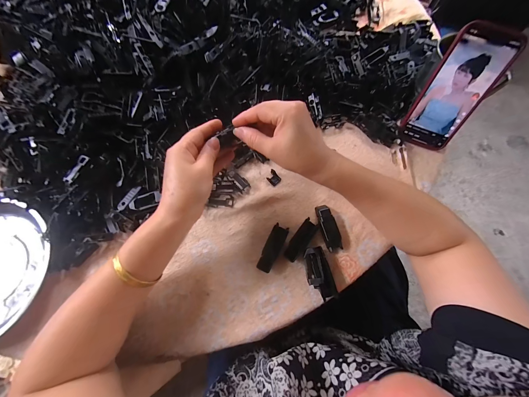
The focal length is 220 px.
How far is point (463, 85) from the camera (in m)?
0.322
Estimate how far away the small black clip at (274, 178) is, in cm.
35.3
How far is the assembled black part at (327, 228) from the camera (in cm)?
32.4
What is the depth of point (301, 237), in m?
0.310
